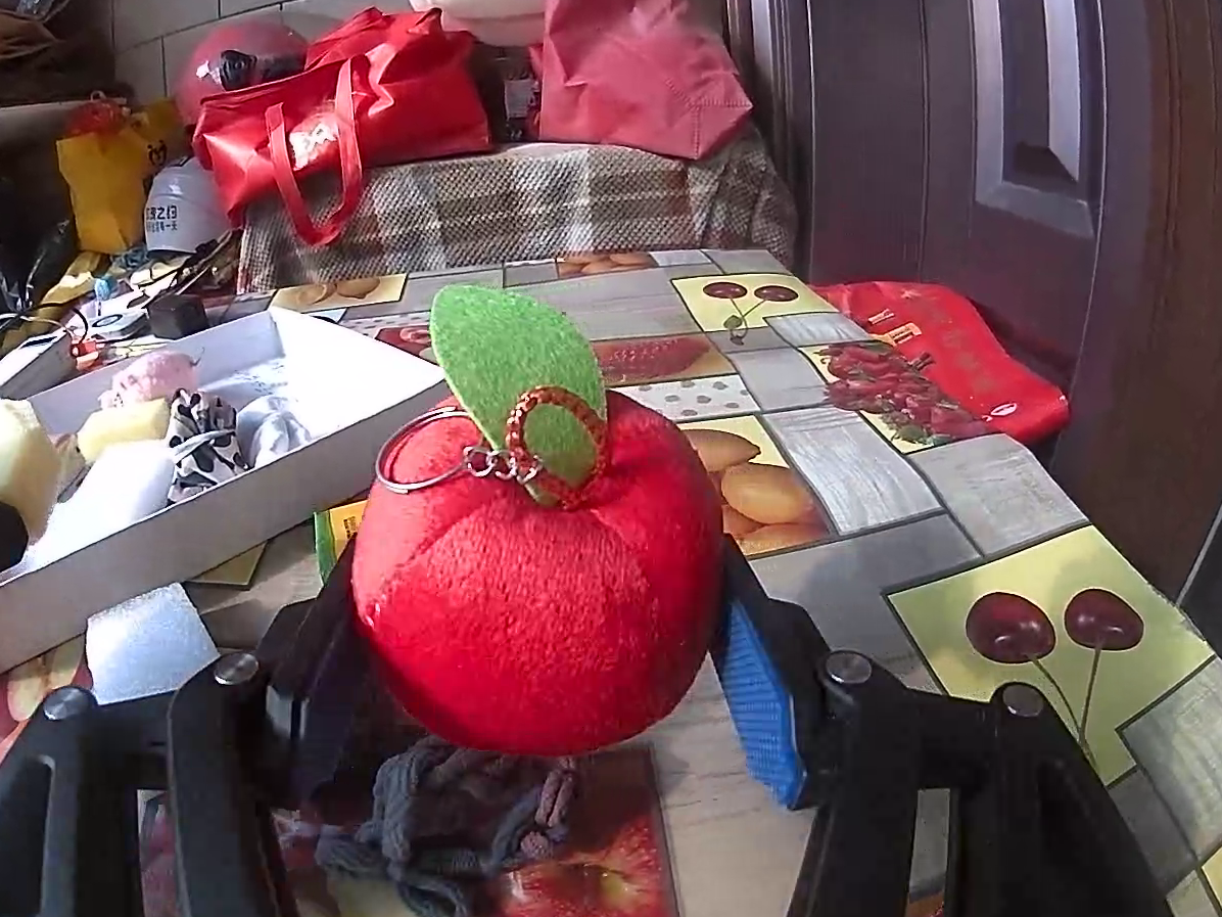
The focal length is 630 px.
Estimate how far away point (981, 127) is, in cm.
56.8
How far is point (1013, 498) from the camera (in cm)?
23.9
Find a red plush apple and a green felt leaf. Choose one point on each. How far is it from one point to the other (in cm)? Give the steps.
Red plush apple: pixel (541, 613), depth ≈ 8.2 cm
Green felt leaf: pixel (501, 346), depth ≈ 10.1 cm
Offset across the image ≈ 3.8 cm
Depth offset = 10.1 − 8.2 = 1.9 cm
Distance = √(offset across the image² + depth offset²) = √(3.8² + 1.9²) = 4.2 cm
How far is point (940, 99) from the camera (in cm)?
63.8
